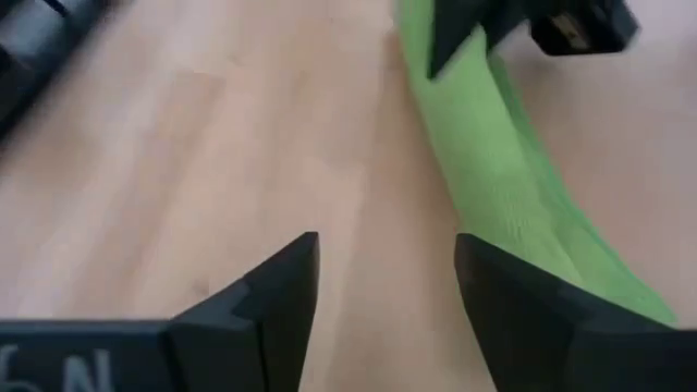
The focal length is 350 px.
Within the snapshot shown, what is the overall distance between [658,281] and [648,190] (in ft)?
0.20

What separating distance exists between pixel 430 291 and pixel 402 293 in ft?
0.05

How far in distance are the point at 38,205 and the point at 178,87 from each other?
0.316 feet

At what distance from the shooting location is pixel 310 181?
19.5 centimetres

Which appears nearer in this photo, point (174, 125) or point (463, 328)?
point (463, 328)

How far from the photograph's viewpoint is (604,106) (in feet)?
0.81

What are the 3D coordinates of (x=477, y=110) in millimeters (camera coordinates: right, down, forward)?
(66, -45, 182)

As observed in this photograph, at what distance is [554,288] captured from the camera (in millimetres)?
71

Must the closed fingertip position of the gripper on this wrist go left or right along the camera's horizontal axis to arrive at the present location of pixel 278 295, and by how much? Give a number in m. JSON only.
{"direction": "left", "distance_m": 0.025}

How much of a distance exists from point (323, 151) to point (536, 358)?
157 millimetres

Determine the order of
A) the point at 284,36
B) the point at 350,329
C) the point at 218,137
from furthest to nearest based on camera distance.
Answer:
the point at 284,36, the point at 218,137, the point at 350,329

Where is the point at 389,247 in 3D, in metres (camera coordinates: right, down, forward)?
(0.020, 0.026, 0.181)

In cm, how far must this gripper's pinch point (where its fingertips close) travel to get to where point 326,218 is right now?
8.0

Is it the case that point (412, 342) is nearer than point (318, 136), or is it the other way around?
point (412, 342)

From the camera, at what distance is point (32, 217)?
0.558 ft

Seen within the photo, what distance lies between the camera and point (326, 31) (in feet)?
0.83

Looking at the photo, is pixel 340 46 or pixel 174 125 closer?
pixel 174 125

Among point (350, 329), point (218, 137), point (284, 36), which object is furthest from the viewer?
point (284, 36)

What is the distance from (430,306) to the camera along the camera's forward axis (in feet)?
0.55

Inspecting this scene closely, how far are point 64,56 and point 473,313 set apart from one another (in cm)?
26.8

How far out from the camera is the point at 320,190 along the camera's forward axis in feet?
0.63

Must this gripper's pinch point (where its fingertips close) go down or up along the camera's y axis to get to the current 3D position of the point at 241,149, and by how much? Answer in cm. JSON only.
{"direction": "up", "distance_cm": 4.5}

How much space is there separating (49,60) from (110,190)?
0.10 metres

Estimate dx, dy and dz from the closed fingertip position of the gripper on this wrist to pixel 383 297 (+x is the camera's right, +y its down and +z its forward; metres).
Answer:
(0.006, 0.029, 0.059)

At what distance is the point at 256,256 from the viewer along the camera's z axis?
17.2 cm

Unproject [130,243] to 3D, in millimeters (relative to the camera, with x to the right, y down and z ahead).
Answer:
(-106, 22, 169)

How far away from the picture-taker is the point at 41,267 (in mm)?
160
